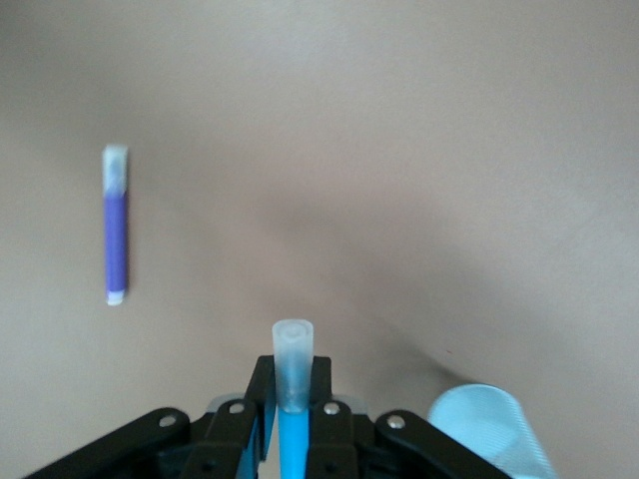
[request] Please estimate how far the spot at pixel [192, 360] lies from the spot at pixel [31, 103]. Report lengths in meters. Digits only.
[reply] 0.251
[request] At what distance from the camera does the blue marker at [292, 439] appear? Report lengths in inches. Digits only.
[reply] 6.3
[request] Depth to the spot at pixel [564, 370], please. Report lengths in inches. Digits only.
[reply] 12.9
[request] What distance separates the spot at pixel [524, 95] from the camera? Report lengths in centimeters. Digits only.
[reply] 26.5
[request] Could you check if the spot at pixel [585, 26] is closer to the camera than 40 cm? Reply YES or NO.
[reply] YES
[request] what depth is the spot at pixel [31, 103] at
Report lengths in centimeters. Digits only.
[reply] 29.9
